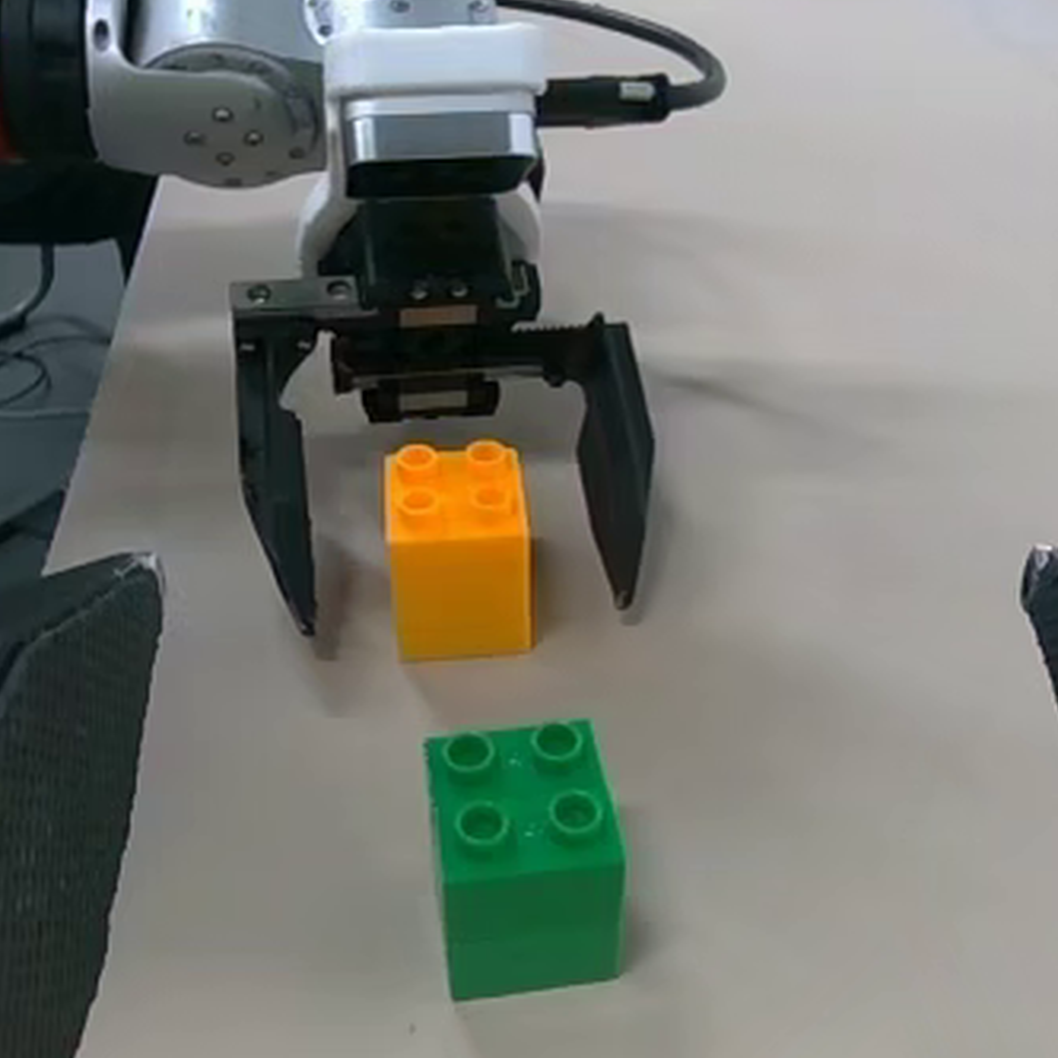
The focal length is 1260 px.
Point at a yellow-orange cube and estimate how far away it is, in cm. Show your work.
Position in the image: (462, 557)
Edges: (452, 453), (467, 655)
Span in pixels = sqrt((467 - 452)**2 + (655 - 453)**2) = 203 px
Real span ~ 4.5 cm
Distance from the camera = focal length * real span / span in pixels = 1260 * 4.5 / 203 = 27.9 cm
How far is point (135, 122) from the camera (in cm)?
33.4
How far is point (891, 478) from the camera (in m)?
0.329
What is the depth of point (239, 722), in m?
0.270
